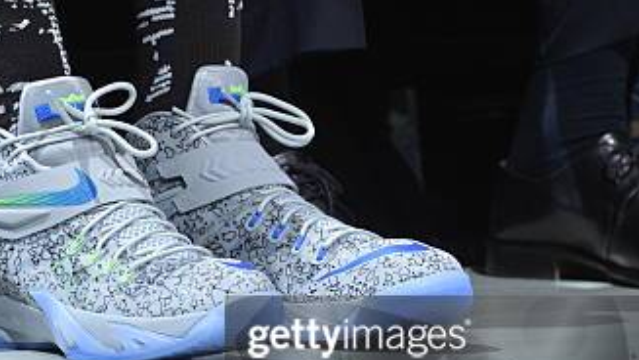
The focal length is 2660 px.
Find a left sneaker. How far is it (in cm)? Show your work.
Location: (276, 212)
Edges: (151, 114), (460, 317)
Apparent span = sqrt((460 - 151)^2 + (317 - 114)^2) = 370 px
True span: about 31.8 cm
Depth = focal length * true span / apparent span = 2660 * 31.8 / 370 = 228.6 cm
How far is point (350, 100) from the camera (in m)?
3.282
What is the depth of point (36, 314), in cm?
223.0
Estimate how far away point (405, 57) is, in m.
3.341
